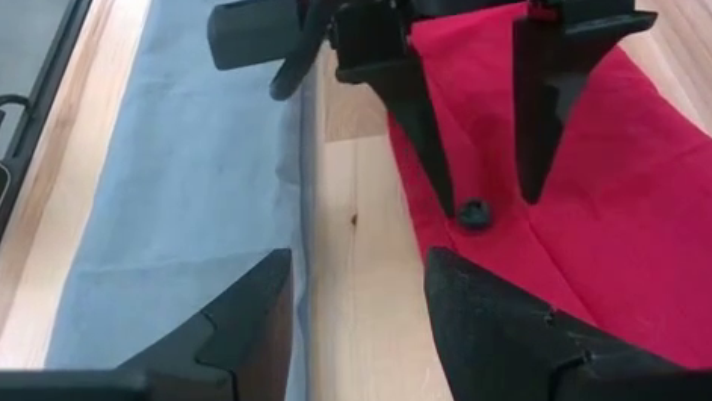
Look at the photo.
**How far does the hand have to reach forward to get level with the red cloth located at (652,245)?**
0.074 m

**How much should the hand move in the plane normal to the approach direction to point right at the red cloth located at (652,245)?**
Right: 0.122 m, then down: 0.035 m

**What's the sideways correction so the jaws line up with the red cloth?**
Right: 0.122 m

